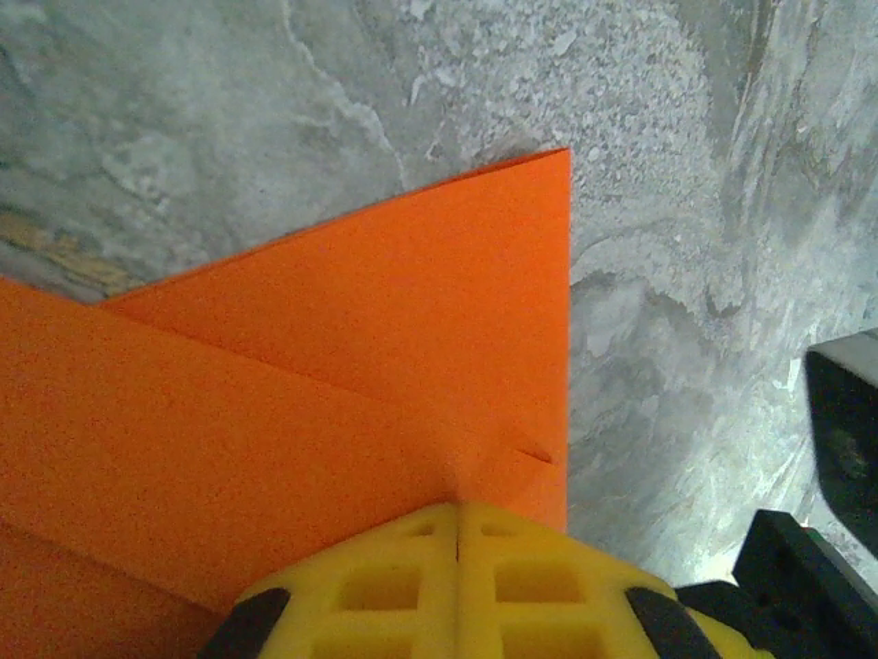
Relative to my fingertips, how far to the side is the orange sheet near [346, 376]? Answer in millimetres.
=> left by 14
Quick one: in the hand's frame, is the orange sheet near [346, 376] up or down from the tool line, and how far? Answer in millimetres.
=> up by 37
